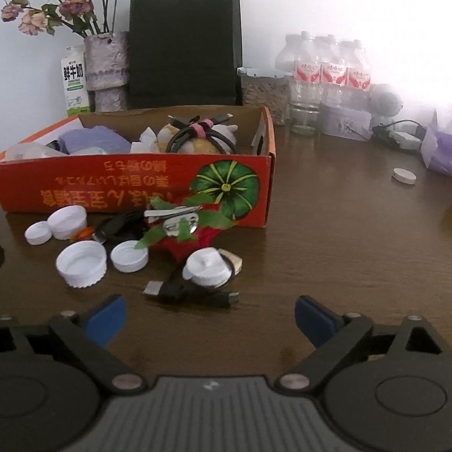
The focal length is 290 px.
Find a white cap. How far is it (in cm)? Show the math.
Position in the image: (127, 258)
Edges: (113, 264), (146, 248)
Size in pixels = √((146 - 113)² + (264 - 248)²) = 37 px
Real size ≈ 2.9 cm
Distance from the camera = focal length · real size / size in pixels = 290 · 2.9 / 37 = 22.7 cm
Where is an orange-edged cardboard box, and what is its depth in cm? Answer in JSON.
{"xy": [101, 183], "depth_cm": 25.2}
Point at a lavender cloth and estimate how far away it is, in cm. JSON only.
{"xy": [104, 137], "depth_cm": 40.4}
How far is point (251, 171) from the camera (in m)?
0.227
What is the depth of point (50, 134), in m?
0.373
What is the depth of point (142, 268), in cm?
21.9
